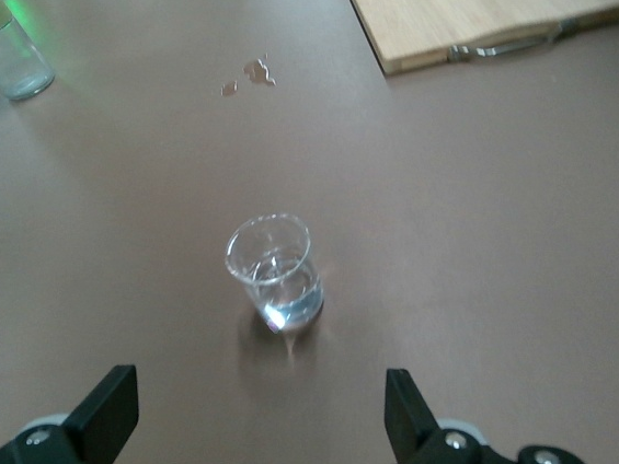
The planar move that aligns the end effector with the wooden cutting board at x=529, y=1 is twenty-four centimetres right and twenty-five centimetres up.
Moving straight along its axis, the tool tip reaches the level of the wooden cutting board at x=529, y=1 after twenty-seven centimetres.
